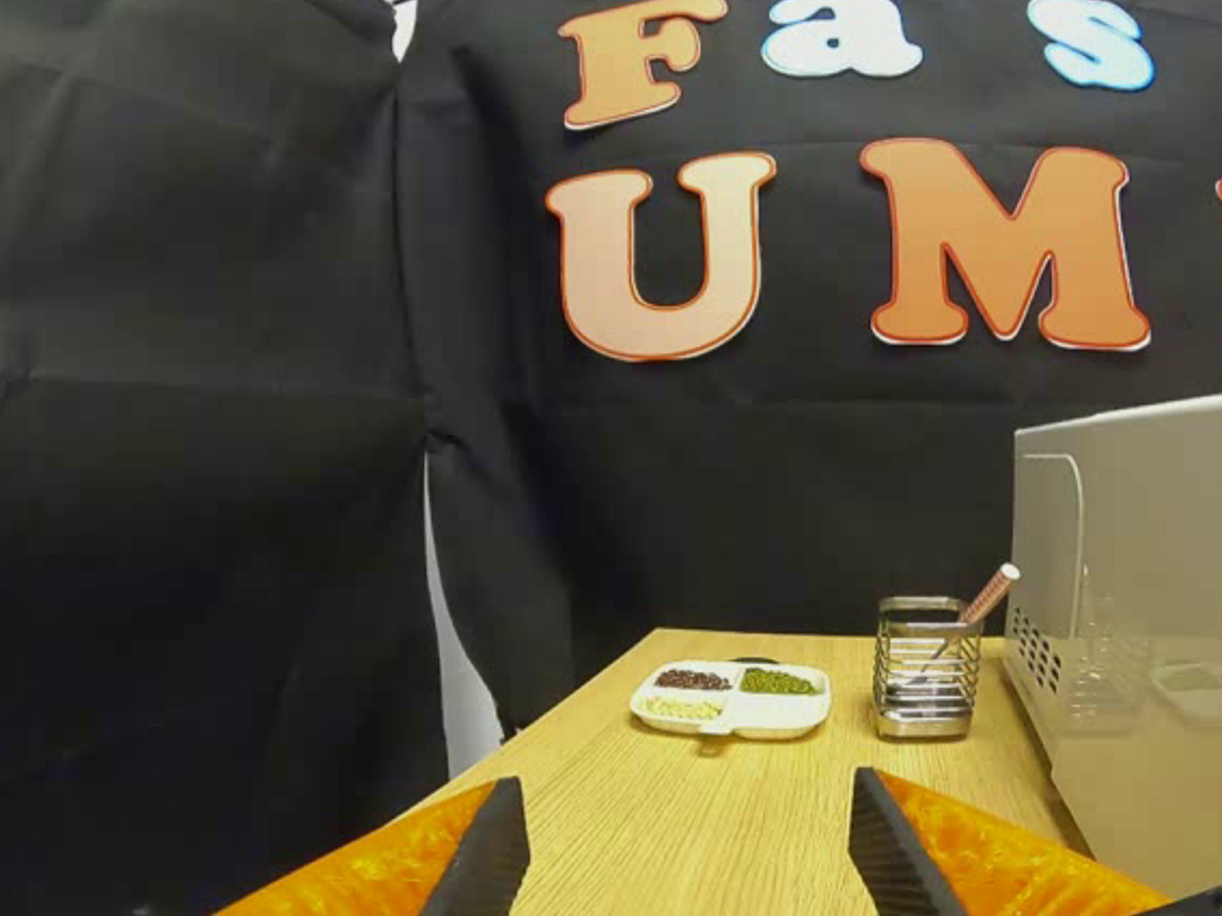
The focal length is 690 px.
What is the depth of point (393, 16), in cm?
93.7
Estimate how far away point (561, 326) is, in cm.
93.6
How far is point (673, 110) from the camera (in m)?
0.854
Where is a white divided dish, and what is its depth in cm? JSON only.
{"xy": [746, 714], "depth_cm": 52.2}
